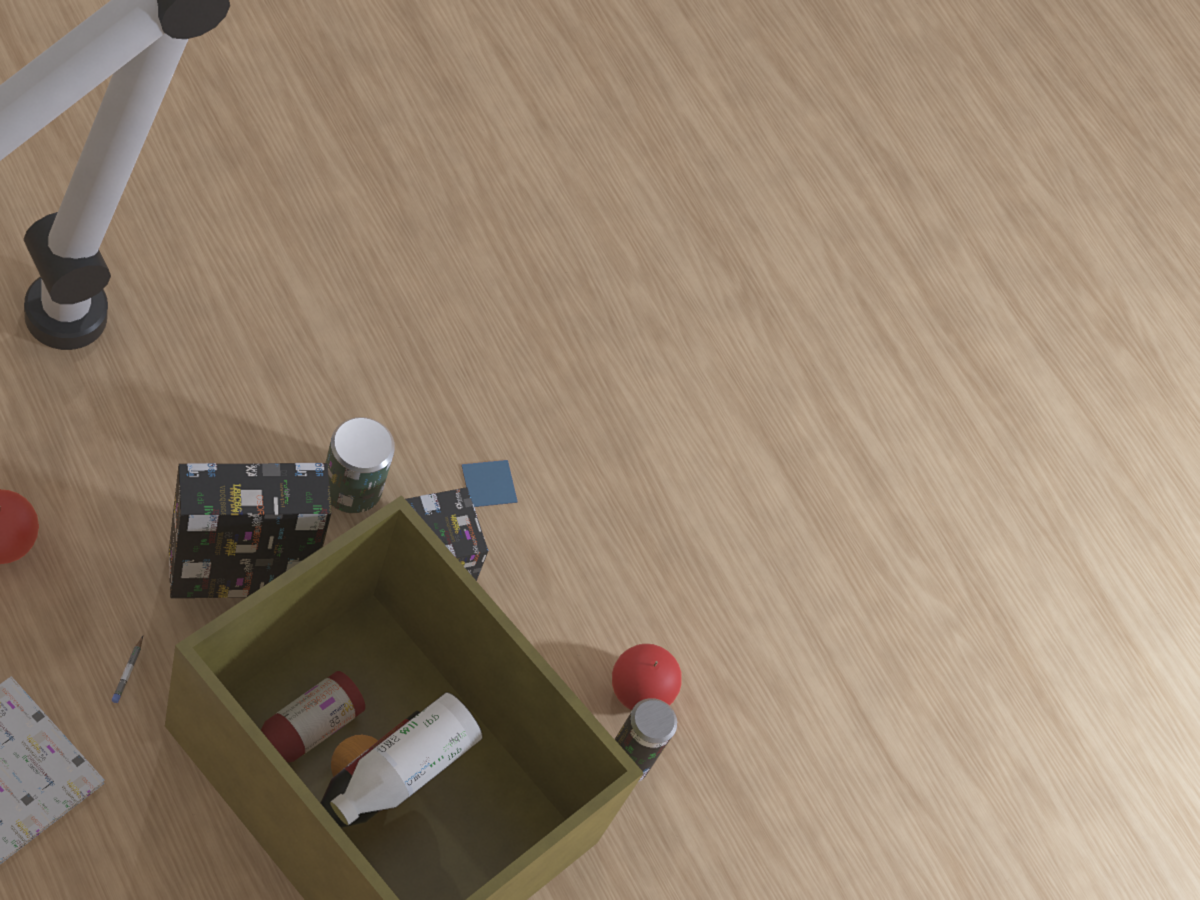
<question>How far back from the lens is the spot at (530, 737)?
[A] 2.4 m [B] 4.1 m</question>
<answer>A</answer>
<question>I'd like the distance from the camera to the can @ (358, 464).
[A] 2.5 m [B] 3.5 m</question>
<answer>A</answer>
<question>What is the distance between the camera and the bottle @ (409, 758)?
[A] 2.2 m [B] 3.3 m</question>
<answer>A</answer>
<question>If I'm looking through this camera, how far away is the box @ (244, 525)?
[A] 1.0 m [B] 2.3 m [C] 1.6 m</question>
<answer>B</answer>
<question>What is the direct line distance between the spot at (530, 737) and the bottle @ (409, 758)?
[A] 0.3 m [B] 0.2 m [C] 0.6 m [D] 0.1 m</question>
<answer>B</answer>
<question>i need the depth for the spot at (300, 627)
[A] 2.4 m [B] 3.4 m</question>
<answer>A</answer>
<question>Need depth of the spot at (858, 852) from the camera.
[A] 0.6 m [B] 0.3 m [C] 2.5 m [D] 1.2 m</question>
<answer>C</answer>
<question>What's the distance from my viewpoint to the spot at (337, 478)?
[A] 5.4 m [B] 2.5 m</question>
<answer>B</answer>
